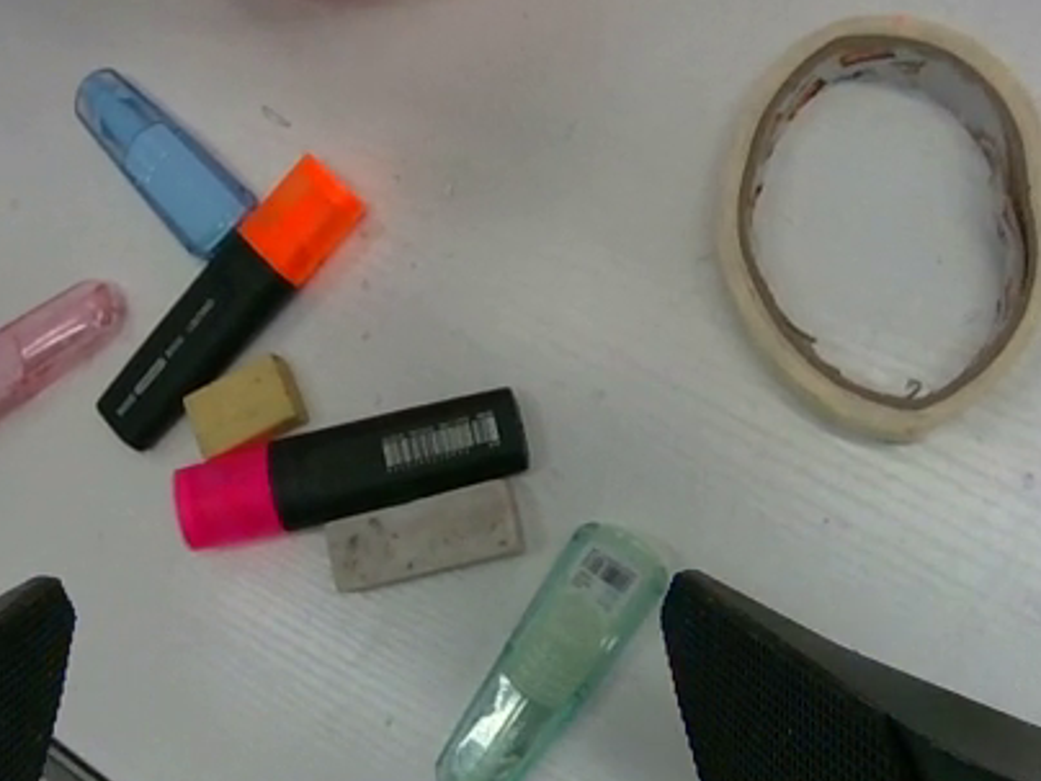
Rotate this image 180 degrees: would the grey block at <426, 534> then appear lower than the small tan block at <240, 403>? no
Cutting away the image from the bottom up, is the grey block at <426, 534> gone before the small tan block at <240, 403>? yes
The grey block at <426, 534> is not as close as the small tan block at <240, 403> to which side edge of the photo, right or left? left
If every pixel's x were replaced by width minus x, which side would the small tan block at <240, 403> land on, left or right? right
